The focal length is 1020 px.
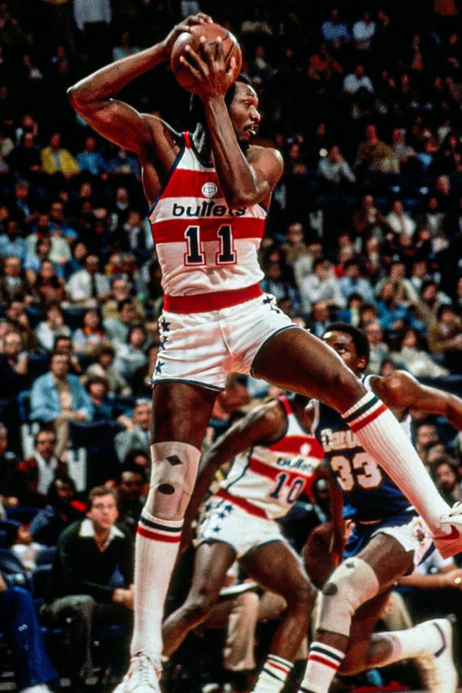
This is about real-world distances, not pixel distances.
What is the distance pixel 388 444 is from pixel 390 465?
0.09 metres

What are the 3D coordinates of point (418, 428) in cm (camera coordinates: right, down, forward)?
(198, 86, 1071)

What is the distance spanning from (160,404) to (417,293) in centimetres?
1081

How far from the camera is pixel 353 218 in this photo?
16.0 meters

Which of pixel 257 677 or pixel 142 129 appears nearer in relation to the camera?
pixel 142 129

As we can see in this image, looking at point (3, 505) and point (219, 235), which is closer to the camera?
point (219, 235)

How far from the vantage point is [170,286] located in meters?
4.38

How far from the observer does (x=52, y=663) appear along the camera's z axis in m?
7.32

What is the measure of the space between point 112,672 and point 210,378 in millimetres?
3919

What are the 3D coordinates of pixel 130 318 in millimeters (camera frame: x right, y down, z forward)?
(-1192, -332, 12078)

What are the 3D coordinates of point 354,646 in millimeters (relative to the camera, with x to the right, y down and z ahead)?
(680, 1657, 5621)

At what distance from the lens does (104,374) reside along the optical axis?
36.5ft

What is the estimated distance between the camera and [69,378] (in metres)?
10.6

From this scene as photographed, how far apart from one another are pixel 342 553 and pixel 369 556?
573 mm

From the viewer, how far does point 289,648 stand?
6.09m

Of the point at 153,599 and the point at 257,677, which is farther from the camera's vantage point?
the point at 257,677

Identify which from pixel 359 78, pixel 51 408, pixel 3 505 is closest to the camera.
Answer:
pixel 3 505

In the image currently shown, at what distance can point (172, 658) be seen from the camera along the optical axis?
23.8 ft

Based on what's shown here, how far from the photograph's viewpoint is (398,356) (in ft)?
41.5

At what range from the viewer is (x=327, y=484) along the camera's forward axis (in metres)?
8.72

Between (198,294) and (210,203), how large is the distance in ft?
1.27

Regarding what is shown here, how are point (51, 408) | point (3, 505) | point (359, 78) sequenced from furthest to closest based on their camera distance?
1. point (359, 78)
2. point (51, 408)
3. point (3, 505)

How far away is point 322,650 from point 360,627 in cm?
62
